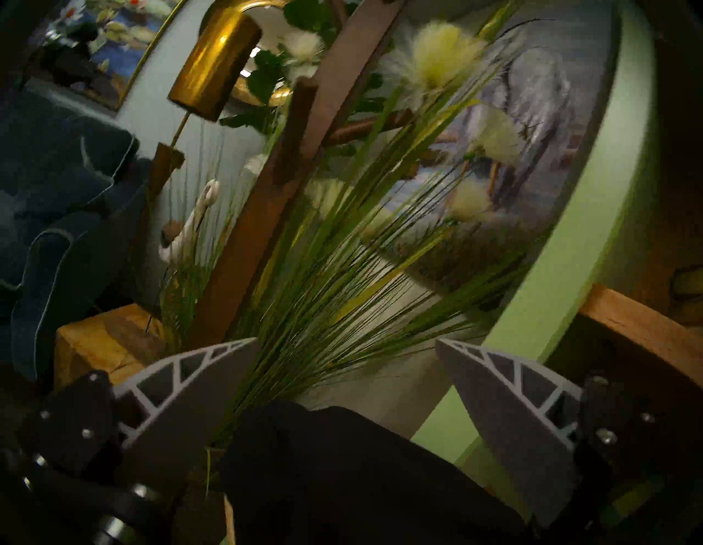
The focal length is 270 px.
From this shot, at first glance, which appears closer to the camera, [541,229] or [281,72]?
[541,229]

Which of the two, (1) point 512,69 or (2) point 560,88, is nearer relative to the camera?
(2) point 560,88

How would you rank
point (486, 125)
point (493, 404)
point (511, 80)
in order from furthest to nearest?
point (511, 80) > point (486, 125) > point (493, 404)

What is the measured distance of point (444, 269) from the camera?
2.194 ft

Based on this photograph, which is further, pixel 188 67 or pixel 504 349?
pixel 188 67

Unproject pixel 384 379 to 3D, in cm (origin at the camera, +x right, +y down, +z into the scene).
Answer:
(10.1, 29.4, 70.6)

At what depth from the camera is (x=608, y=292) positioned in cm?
18.0

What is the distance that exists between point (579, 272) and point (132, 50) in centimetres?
198.0

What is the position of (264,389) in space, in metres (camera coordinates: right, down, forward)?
(-0.231, 0.332, 0.722)

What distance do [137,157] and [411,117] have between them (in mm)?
1562

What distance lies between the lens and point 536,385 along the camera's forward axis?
0.222ft

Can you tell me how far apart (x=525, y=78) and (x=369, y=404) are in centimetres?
101.7

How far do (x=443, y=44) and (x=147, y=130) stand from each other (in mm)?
1677

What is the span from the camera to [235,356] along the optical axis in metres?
0.09

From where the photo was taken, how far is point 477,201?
0.53 meters

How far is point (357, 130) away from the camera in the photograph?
38.3 cm

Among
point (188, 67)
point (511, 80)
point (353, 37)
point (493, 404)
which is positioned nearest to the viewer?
point (493, 404)

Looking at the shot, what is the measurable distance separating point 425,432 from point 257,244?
322 millimetres

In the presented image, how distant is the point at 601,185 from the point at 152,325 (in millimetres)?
1209

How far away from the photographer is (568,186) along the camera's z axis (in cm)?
47.0

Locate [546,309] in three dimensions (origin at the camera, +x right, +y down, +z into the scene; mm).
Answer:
(167, 33, 206)

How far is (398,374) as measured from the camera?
0.68 meters

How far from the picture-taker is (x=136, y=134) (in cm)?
127.3
